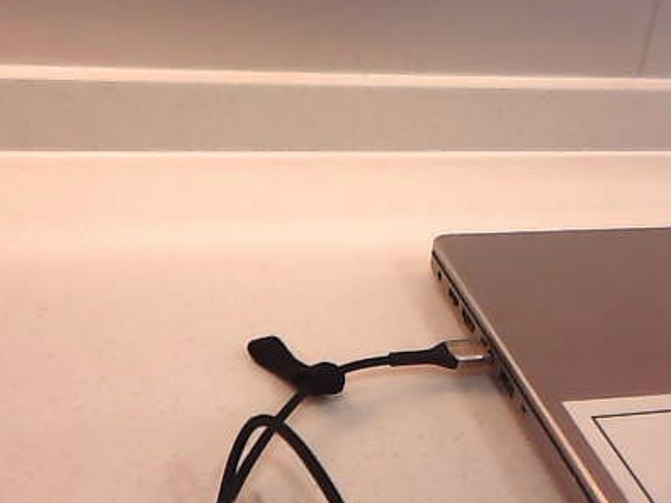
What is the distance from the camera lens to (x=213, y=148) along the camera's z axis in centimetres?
51.3

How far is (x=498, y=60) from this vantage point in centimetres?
53.7

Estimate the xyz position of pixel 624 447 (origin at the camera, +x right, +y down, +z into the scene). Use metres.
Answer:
(0.094, 0.064, 0.254)

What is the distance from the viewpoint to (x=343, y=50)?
513 mm

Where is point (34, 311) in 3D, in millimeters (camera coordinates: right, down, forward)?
(-130, 26, 339)

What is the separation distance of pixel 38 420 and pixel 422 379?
0.477ft

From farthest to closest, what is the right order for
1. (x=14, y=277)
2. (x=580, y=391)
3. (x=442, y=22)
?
(x=442, y=22)
(x=14, y=277)
(x=580, y=391)

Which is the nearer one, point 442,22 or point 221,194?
point 221,194

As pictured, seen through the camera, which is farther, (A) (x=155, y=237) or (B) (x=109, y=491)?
(A) (x=155, y=237)

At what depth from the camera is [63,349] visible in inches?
12.52

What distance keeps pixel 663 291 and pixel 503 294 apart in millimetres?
76

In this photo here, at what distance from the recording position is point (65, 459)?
264 mm

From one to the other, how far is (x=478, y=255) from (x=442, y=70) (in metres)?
0.209

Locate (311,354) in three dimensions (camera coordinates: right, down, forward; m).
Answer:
(-0.010, 0.043, 0.325)

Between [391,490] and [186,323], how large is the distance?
4.88 inches

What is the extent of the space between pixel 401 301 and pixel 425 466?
0.354ft

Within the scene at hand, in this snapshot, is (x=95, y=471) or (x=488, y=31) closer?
(x=95, y=471)

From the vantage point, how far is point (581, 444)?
0.254 m

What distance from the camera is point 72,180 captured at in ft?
1.514

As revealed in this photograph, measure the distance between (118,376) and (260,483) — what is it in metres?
0.080

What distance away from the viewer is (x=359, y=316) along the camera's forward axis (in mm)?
353

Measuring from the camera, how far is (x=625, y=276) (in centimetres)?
35.7

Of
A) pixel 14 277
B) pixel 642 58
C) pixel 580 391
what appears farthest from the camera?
pixel 642 58
